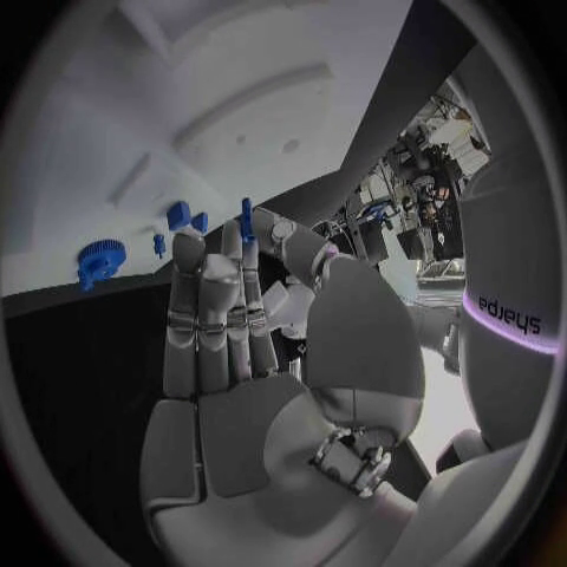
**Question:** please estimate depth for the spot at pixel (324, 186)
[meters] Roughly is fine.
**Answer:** Maybe 0.27 m.

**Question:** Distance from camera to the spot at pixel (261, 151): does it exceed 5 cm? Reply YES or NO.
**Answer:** YES

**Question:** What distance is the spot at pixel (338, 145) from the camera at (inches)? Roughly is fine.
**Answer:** Depth: 6 in.

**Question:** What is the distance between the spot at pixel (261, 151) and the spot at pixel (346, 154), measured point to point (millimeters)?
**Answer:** Just about 133 mm.

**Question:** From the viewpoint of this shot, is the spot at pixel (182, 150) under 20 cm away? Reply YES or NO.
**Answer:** YES

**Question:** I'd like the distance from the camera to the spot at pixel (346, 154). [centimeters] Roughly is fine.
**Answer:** The spot at pixel (346, 154) sits about 18 cm away.

